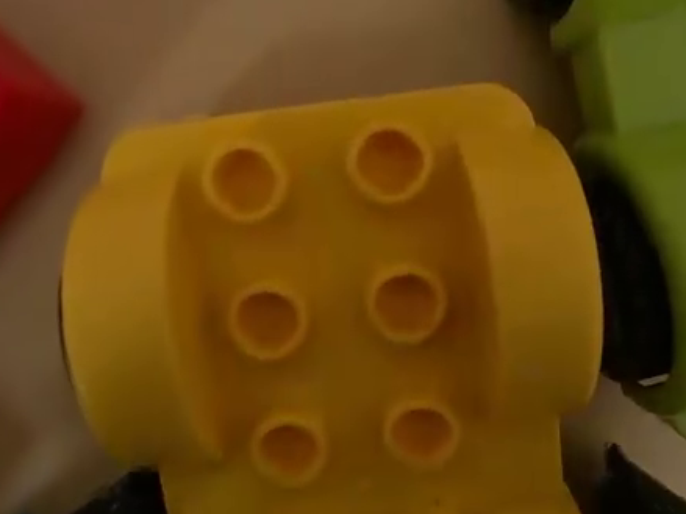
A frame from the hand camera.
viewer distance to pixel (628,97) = 7 centimeters
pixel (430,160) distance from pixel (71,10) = 6 centimeters
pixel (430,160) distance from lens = 7 centimeters
